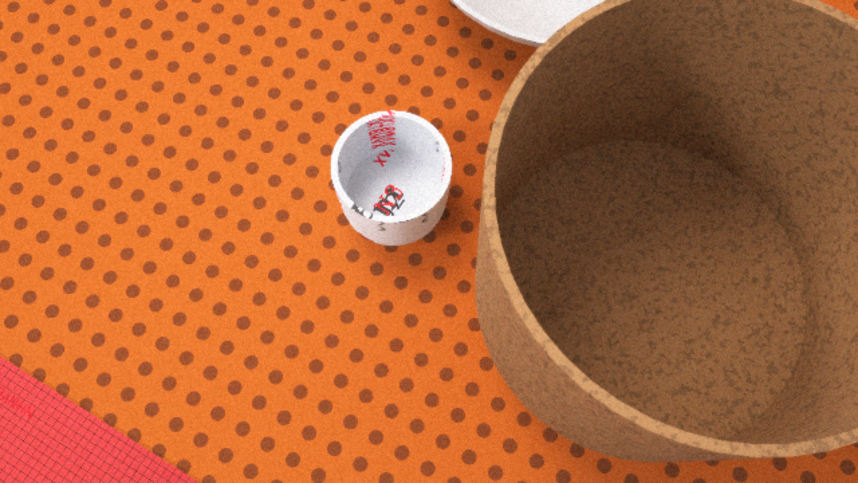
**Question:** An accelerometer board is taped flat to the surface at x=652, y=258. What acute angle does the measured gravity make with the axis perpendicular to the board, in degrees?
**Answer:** Approx. 0°

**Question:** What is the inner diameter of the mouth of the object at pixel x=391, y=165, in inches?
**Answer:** Approx. 2.2 inches

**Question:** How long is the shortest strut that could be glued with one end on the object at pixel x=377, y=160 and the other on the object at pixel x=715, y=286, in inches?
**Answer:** Approx. 0.9 inches

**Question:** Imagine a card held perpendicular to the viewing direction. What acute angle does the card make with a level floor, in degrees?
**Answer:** Approx. 18°

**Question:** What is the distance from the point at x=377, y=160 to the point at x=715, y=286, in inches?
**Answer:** Approx. 7.9 inches

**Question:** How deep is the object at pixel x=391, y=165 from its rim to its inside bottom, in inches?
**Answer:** Approx. 1.6 inches

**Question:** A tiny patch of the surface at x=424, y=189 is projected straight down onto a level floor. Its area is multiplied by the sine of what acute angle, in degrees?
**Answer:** Approx. 90°

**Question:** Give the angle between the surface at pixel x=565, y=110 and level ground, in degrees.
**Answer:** Approx. 88°

